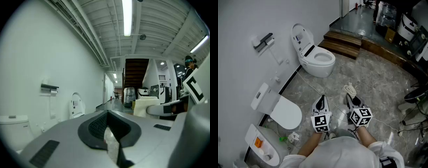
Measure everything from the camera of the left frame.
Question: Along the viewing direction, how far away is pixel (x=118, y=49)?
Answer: 6.6 feet

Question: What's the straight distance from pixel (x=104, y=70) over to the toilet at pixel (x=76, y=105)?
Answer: 9.5 feet

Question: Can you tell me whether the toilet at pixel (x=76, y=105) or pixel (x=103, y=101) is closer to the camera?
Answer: the toilet at pixel (x=76, y=105)

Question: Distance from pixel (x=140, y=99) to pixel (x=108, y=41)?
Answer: 7.3 feet

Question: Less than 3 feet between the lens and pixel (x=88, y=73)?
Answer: no

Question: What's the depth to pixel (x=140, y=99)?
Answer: 0.5 feet

